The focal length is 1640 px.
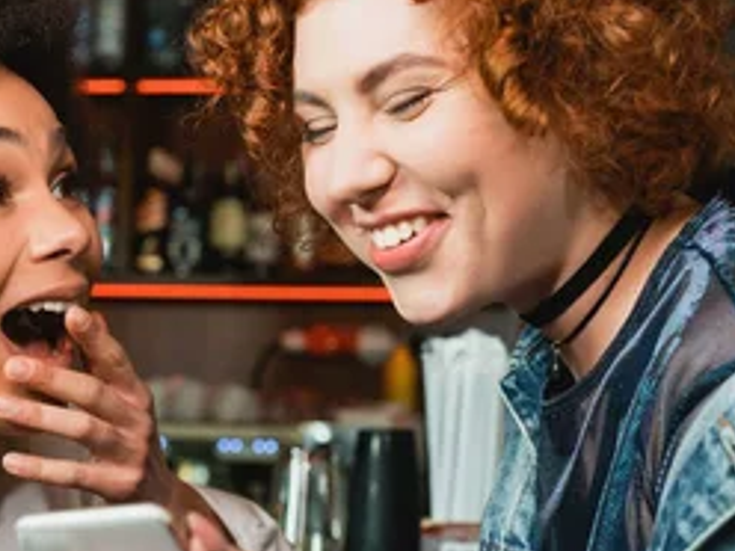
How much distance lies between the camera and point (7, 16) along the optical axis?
185cm

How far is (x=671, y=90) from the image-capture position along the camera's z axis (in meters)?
1.27

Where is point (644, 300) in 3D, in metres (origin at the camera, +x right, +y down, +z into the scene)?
(0.20, 0.02, 1.18)

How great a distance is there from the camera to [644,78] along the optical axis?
126cm

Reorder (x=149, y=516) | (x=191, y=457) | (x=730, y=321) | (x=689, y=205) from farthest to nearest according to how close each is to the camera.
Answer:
1. (x=191, y=457)
2. (x=689, y=205)
3. (x=730, y=321)
4. (x=149, y=516)

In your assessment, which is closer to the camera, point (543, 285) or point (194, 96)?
point (543, 285)

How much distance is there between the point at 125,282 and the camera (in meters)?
4.33

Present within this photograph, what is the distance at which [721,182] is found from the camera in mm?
1334

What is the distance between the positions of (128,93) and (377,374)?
1.02 meters

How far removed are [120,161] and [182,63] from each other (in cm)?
32

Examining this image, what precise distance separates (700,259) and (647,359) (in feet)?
0.26

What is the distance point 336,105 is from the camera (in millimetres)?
1224

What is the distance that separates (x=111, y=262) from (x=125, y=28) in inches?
25.3

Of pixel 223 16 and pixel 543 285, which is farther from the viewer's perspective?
pixel 223 16

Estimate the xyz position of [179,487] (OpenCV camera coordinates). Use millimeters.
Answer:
(-199, 224, 1723)

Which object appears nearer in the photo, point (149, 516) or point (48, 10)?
point (149, 516)

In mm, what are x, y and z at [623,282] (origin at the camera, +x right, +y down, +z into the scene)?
(193, 6, 1245)

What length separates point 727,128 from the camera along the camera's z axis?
1.34m

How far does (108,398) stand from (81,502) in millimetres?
393

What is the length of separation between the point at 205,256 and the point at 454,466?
2.03 meters

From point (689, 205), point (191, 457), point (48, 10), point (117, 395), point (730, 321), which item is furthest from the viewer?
point (191, 457)

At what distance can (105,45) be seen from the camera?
4.49m

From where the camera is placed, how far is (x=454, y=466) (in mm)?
2560
